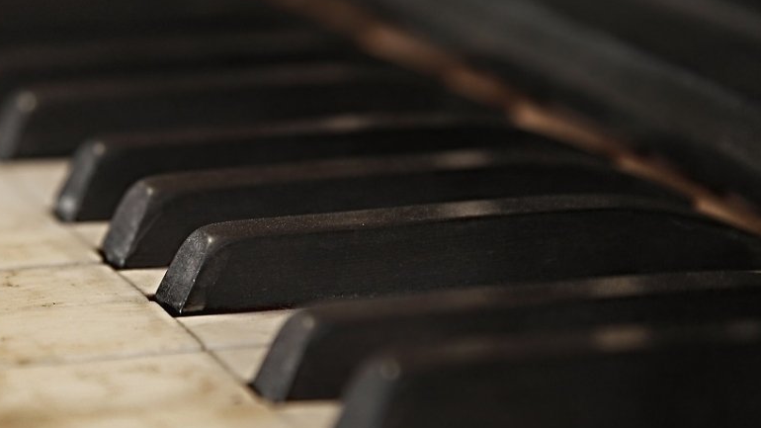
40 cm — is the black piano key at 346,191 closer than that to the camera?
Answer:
yes
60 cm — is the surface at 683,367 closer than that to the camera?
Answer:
yes
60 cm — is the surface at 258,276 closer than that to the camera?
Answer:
yes
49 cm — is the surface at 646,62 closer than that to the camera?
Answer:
yes
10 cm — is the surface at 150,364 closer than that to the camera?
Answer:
no
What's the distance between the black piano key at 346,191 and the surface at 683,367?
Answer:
Around 7.1 cm, point to point.
